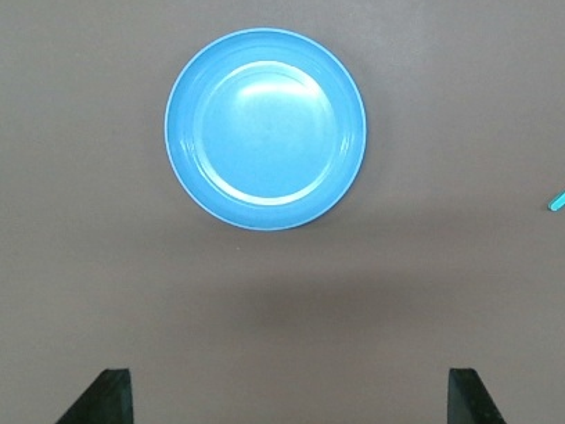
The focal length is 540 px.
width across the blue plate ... 20.0 centimeters.
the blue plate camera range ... 54.4 centimeters.
